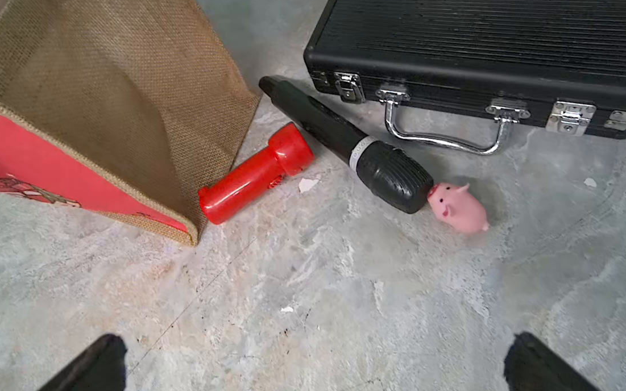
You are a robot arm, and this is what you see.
Looking at this photo, what's the depth of the spot at (3, 220)? Round it. It's roughly 20in from the lens.
Need the farther of the spot at (606, 245) and the spot at (167, 315) from the camera. My answer is the spot at (167, 315).
Quick one: depth of the spot at (308, 316)? Round it. Its depth is about 14in.
How far does the spot at (577, 249) lie from the point of view of this shot? Round it. The spot at (577, 249) sits about 12in away.
I want to know how far the spot at (609, 306) is from the camera. Round it. It's roughly 11in from the lens.
Less than 22in between the lens and the spot at (139, 170)? yes
What is the Euclidean distance between the spot at (577, 249) and the spot at (3, 220)? Round it. Looks like 25in.
